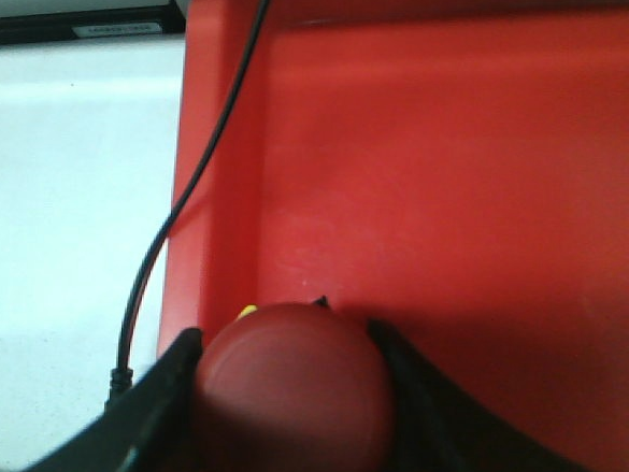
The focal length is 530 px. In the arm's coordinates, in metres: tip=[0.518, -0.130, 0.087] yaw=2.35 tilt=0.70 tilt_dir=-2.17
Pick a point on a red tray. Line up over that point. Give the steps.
Red tray: pixel (456, 191)
Where the gripper would land: (291, 365)
Offset right in the image ≈ 0.051 m
Offset up in the image ≈ 0.060 m
Image right, in the arm's axes = (cos(yaw), sin(yaw)) = (cos(2.35), sin(2.35)) = (-0.703, 0.711)
Image up, in the arm's axes = (-sin(yaw), cos(yaw)) = (-0.711, -0.703)
Move = offset right * image right + offset up * image up = 0.051 * (-0.703, 0.711) + 0.060 * (-0.711, -0.703) = (-0.079, -0.006) m
Goal = tip + move = (0.518, -0.130) + (-0.079, -0.006) = (0.439, -0.136) m
Distance to move = sqrt((-0.079)^2 + (-0.006)^2) = 0.079 m
Lined up before moving (within 0.02 m)? 0.079 >= 0.02, so no
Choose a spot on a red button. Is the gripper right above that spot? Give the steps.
Red button: pixel (294, 396)
Where the gripper would land: (291, 365)
Offset right in the image ≈ 0.004 m
Offset up in the image ≈ -0.006 m
Image right, in the arm's axes = (cos(yaw), sin(yaw)) = (cos(2.35), sin(2.35)) = (-0.703, 0.711)
Image up, in the arm's axes = (-sin(yaw), cos(yaw)) = (-0.711, -0.703)
Move = offset right * image right + offset up * image up = 0.004 * (-0.703, 0.711) + (-0.006) * (-0.711, -0.703) = (0.001, 0.007) m
Goal = tip + move = (0.518, -0.130) + (0.001, 0.007) = (0.519, -0.123) m
Distance to move = sqrt(0.001^2 + 0.007^2) = 0.007 m
Lined up (within 0.02 m)? 0.007 < 0.02, so yes
